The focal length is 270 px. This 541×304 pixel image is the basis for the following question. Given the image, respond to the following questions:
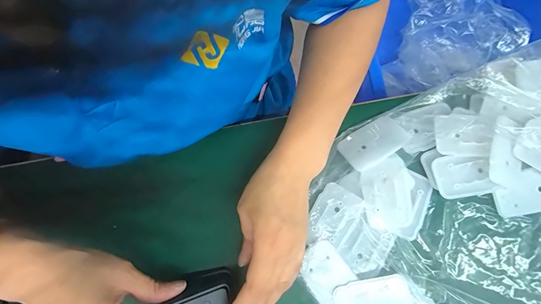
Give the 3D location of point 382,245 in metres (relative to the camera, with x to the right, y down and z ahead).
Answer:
(0.111, 0.093, 0.269)

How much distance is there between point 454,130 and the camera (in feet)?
0.916

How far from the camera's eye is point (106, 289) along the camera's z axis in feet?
0.661

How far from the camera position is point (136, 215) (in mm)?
297

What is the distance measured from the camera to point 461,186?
0.274 m

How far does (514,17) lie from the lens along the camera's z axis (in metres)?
0.505

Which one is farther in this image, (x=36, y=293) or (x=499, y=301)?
(x=499, y=301)

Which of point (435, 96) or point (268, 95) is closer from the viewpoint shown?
point (435, 96)

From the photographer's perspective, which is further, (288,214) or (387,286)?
(387,286)

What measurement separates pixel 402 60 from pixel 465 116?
31.8 centimetres

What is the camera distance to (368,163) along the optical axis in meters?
0.282

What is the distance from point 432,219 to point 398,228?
43 millimetres

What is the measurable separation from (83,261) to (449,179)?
0.340 meters

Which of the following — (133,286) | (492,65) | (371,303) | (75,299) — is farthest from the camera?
(492,65)

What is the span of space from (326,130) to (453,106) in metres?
0.158

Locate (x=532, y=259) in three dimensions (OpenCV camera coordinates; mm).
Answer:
(261, 107, 272)

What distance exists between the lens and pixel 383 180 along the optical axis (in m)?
0.276

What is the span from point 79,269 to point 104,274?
1.8 cm

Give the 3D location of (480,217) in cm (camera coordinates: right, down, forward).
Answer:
(21.6, 6.8, 28.0)

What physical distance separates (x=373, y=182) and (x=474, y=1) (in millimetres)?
513

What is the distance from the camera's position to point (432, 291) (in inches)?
10.31

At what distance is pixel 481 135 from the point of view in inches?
10.59

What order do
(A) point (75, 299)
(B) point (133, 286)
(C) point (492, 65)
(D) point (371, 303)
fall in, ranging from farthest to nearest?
(C) point (492, 65)
(D) point (371, 303)
(B) point (133, 286)
(A) point (75, 299)
